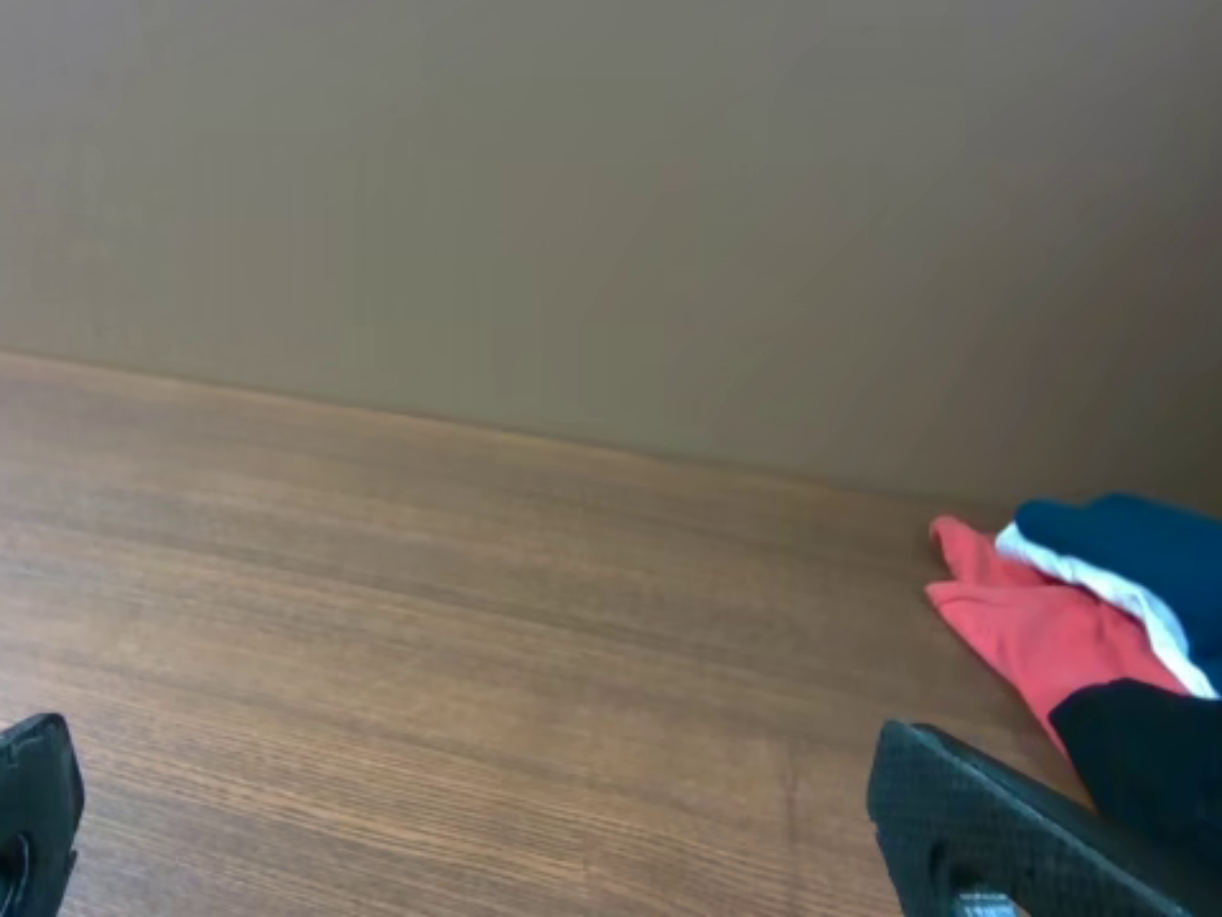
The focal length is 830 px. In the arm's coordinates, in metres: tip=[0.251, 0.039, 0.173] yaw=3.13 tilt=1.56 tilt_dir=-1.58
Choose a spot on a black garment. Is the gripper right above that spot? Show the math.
Black garment: at (1195, 765)
Going straight down, the gripper lands: below the picture
Offset right in the picture ≈ 0.285 m
Offset up in the picture ≈ 0.167 m
Picture right, in the arm's axes = (cos(yaw), sin(yaw)) = (cos(3.13), sin(3.13)) = (-1.000, 0.012)
Picture up, in the arm's axes = (-sin(yaw), cos(yaw)) = (-0.012, -1.000)
Move = offset right × picture right + offset up × picture up = 0.285 × (-1.000, 0.012) + 0.167 × (-0.012, -1.000) = (-0.287, -0.164) m
Target = tip + move = (0.251, 0.039) + (-0.287, -0.164) = (-0.036, -0.125) m
Distance to move = √((-0.287)² + (-0.164)²) = 0.331 m
Lined up (within 0.02 m)? 0.331 ≥ 0.02, so no
